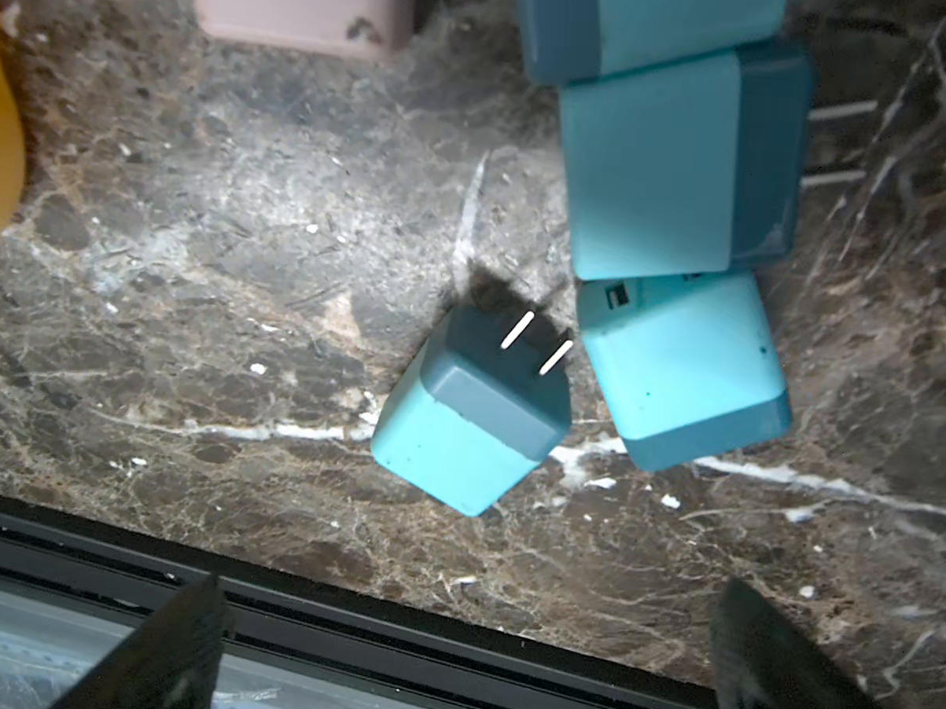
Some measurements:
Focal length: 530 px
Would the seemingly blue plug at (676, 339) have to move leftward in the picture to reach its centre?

yes

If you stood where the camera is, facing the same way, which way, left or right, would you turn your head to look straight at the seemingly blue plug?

right

